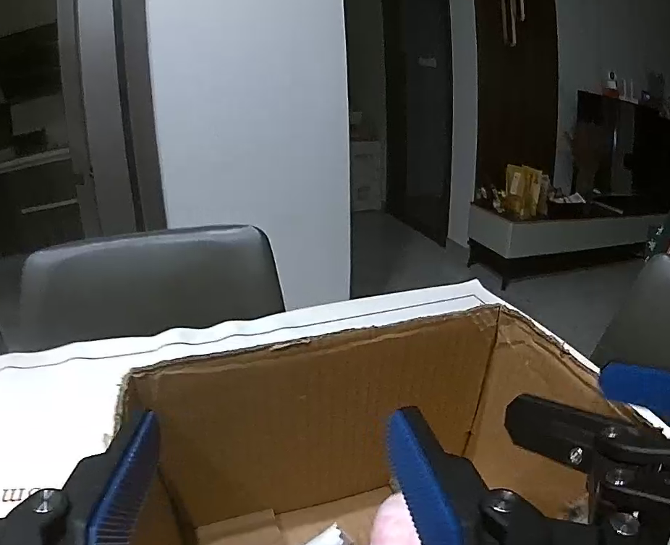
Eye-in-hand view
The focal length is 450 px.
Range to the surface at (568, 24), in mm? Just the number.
2269

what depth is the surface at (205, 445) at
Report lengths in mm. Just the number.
233

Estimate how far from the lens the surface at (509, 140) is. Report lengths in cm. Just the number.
240.8

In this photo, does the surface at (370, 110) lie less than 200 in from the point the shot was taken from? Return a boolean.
True

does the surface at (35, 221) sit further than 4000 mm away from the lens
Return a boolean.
False

